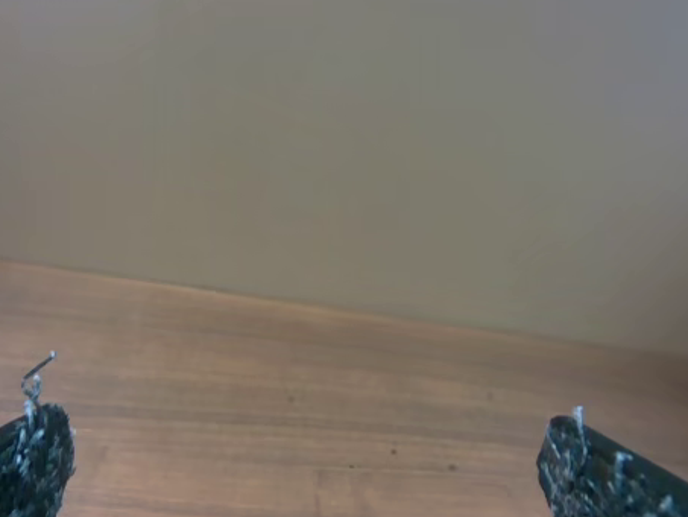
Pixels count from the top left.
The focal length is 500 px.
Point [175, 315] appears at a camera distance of 55.1 centimetres.
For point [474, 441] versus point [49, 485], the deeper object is point [474, 441].
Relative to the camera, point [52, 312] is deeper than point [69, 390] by 9.4 centimetres.
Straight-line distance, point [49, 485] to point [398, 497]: 35.0 centimetres.
